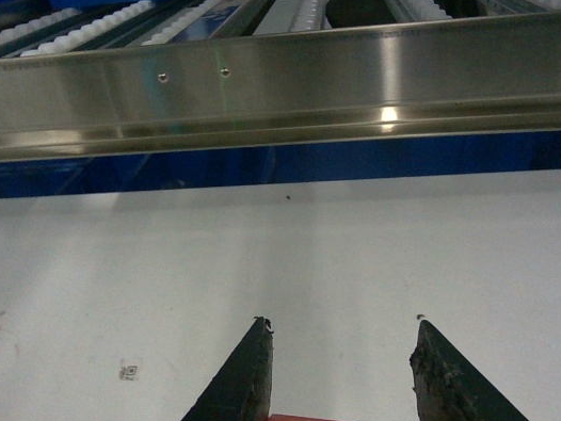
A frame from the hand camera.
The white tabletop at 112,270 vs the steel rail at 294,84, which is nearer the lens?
the steel rail
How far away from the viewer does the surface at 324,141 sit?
around 41.0 centimetres
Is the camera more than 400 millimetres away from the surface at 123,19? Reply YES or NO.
YES
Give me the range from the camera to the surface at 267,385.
around 8.8 centimetres
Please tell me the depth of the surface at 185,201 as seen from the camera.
around 50.1 centimetres
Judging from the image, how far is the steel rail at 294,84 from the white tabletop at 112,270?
around 25.7 centimetres
